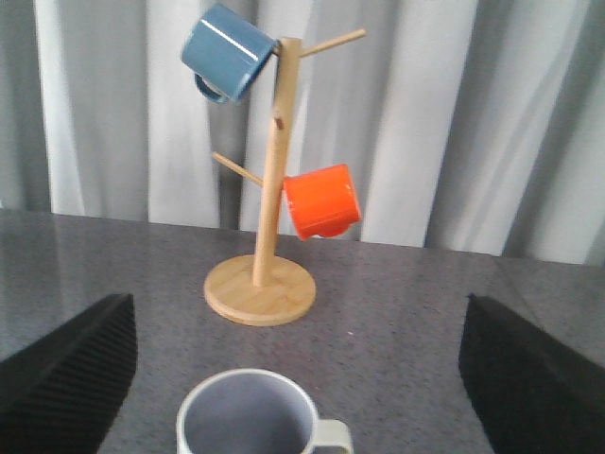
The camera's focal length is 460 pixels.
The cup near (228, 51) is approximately 2.7 in in width.
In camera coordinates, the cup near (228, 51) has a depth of 16.5 in.
